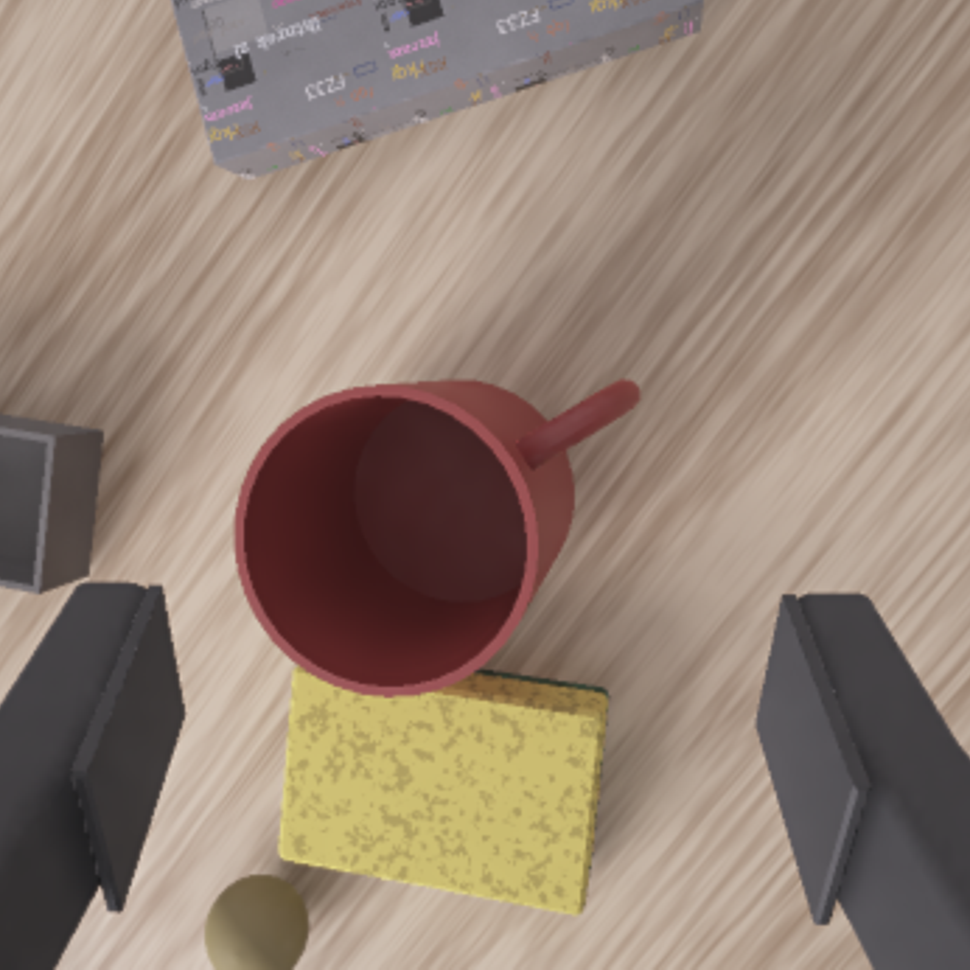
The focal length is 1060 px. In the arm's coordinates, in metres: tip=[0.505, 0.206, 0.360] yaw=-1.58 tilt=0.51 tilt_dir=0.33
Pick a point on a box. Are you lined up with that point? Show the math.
Box: pixel (405, 4)
Spot straight below the gripper: (605, 458)
Error right in the picture ≈ -0.069 m
Error up in the picture ≈ 0.156 m
Picture right, in the arm's axes = (cos(yaw), sin(yaw)) = (cos(-1.58), sin(-1.58)) = (-0.009, -1.000)
Picture up, in the arm's axes = (-sin(yaw), cos(yaw)) = (1.000, -0.009)
Move = error right × picture right + error up × picture up = -0.069 × (-0.009, -1.000) + 0.156 × (1.000, -0.009) = (0.157, 0.068) m
New position = tip + move = (0.505, 0.206) + (0.157, 0.068) = (0.662, 0.274) m
Distance to move = √(0.157² + 0.068²) = 0.171 m
Lined up (within 0.02 m)? 0.171 ≥ 0.02, so no
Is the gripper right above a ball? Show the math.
Ball: pixel (256, 926)
Spot straight below the gripper: (605, 458)
Error right in the picture ≈ -0.121 m
Error up in the picture ≈ -0.175 m
Picture right, in the arm's axes = (cos(yaw), sin(yaw)) = (cos(-1.58), sin(-1.58)) = (-0.009, -1.000)
Picture up, in the arm's axes = (-sin(yaw), cos(yaw)) = (1.000, -0.009)
Move = error right × picture right + error up × picture up = -0.121 × (-0.009, -1.000) + (-0.175) × (1.000, -0.009) = (-0.174, 0.123) m
New position = tip + move = (0.505, 0.206) + (-0.174, 0.123) = (0.331, 0.329) m
Distance to move = √((-0.174)² + 0.123²) = 0.213 m
Lined up (within 0.02 m)? 0.213 ≥ 0.02, so no
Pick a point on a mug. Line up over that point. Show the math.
Mug: pixel (407, 528)
Spot straight below the gripper: (605, 458)
Error right in the picture ≈ -0.074 m
Error up in the picture ≈ -0.030 m
Picture right, in the arm's axes = (cos(yaw), sin(yaw)) = (cos(-1.58), sin(-1.58)) = (-0.009, -1.000)
Picture up, in the arm's axes = (-sin(yaw), cos(yaw)) = (1.000, -0.009)
Move = error right × picture right + error up × picture up = -0.074 × (-0.009, -1.000) + (-0.030) × (1.000, -0.009) = (-0.029, 0.074) m
New position = tip + move = (0.505, 0.206) + (-0.029, 0.074) = (0.476, 0.280) m
Distance to move = √((-0.029)² + 0.074²) = 0.079 m
Lined up already (within 0.02 m)? 0.079 ≥ 0.02, so no
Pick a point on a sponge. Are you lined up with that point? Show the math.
Sponge: pixel (449, 786)
Spot straight below the gripper: (605, 458)
Error right in the picture ≈ -0.050 m
Error up in the picture ≈ -0.117 m
Picture right, in the arm's axes = (cos(yaw), sin(yaw)) = (cos(-1.58), sin(-1.58)) = (-0.009, -1.000)
Picture up, in the arm's axes = (-sin(yaw), cos(yaw)) = (1.000, -0.009)
Move = error right × picture right + error up × picture up = -0.050 × (-0.009, -1.000) + (-0.117) × (1.000, -0.009) = (-0.117, 0.051) m
New position = tip + move = (0.505, 0.206) + (-0.117, 0.051) = (0.388, 0.257) m
Distance to move = √((-0.117)² + 0.051²) = 0.128 m
Lined up (within 0.02 m)? 0.128 ≥ 0.02, so no
